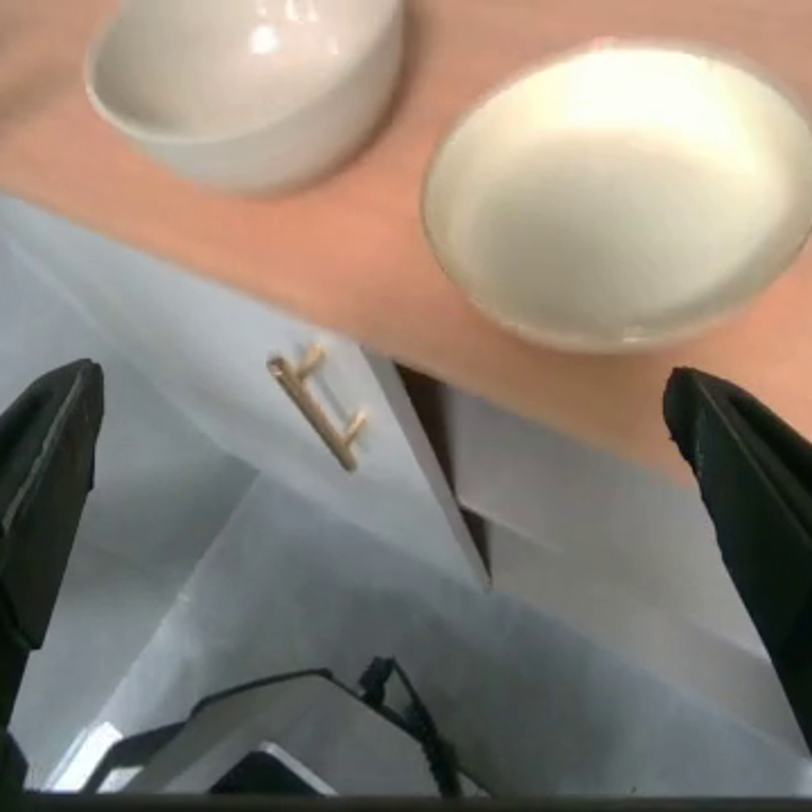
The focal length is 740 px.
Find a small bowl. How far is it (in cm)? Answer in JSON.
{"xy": [625, 179], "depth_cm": 32.4}
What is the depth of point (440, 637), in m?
1.13
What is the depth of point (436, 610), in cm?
114.8
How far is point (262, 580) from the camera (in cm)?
128.7
